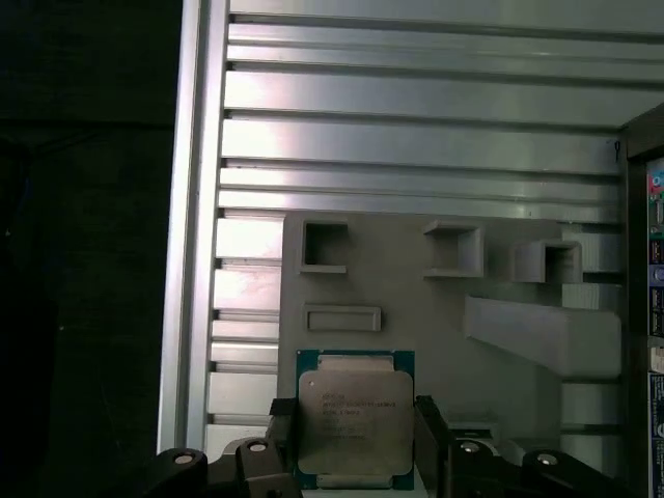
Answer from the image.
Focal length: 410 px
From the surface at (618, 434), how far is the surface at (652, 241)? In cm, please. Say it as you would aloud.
fifteen centimetres
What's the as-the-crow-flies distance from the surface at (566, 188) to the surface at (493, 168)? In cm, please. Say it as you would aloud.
six centimetres
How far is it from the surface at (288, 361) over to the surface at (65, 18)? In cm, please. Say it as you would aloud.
one hundred thirty-five centimetres
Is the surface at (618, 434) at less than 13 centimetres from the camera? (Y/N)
N
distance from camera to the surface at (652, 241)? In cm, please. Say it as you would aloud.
thirty-one centimetres
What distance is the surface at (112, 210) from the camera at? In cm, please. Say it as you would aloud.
one hundred fourteen centimetres
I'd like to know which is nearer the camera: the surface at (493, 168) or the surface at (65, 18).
the surface at (493, 168)
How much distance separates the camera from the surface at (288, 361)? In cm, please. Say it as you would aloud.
thirty-one centimetres
